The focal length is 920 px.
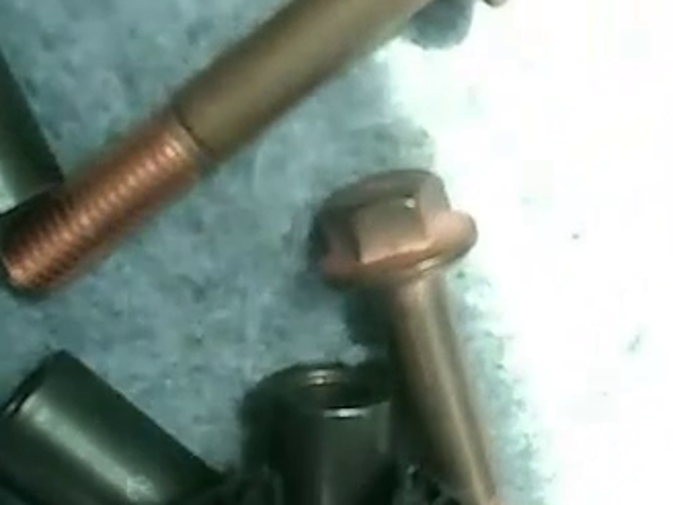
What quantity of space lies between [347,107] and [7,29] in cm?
4.1

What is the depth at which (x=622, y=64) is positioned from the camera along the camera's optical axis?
12.0 centimetres

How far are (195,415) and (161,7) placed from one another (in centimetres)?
5.3

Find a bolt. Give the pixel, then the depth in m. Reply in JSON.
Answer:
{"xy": [421, 315], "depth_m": 0.113}

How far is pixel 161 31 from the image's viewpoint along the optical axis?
11.4 cm

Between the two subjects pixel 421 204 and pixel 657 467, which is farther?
pixel 657 467

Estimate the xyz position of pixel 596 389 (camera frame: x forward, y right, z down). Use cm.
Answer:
(13.0, 3.7, 1.9)

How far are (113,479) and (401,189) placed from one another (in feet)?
0.17

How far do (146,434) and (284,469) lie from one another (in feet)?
0.06

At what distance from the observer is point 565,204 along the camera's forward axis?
0.12 m

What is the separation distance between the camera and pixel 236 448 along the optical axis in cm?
12.8

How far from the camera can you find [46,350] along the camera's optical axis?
12.2cm

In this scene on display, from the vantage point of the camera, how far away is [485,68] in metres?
0.12

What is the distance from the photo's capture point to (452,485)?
0.12 m

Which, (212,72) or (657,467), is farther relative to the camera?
(657,467)

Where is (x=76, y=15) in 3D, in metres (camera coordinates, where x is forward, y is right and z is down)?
(0.113, -0.031, -0.028)

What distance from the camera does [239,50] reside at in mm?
109
